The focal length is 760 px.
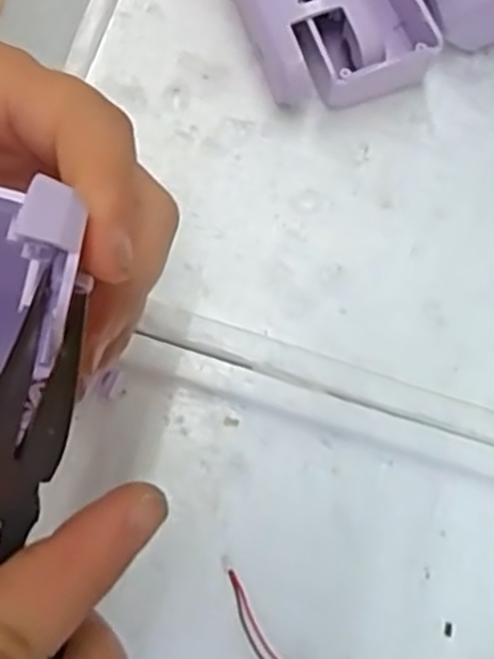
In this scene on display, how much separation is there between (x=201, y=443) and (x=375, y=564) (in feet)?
0.22

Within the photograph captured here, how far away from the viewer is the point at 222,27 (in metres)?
0.30

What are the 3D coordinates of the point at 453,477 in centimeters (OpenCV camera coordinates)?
(6.8, 4.8, 27.4)

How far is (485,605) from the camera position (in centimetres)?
26.9

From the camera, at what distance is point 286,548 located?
0.877 feet

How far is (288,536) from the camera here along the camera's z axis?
269 millimetres

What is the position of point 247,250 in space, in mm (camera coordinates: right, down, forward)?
(0, -30, 284)

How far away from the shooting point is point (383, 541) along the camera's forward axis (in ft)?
0.89

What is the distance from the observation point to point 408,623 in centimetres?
26.6

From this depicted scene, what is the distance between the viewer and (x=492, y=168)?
0.971 feet

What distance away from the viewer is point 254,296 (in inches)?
11.08

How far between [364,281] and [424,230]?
31mm

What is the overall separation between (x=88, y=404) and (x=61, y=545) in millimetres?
115

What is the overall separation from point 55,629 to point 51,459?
31mm

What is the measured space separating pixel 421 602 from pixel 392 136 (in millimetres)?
164

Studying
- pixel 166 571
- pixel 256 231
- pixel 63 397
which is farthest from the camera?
pixel 256 231

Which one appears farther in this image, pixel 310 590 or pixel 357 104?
pixel 357 104

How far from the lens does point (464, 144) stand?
11.73 inches

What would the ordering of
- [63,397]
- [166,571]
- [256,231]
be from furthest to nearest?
[256,231] > [166,571] > [63,397]

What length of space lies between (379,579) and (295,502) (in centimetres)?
3.5

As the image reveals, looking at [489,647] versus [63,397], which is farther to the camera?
[489,647]

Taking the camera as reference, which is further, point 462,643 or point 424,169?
point 424,169

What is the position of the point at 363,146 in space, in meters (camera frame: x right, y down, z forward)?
(0.046, -0.072, 0.295)
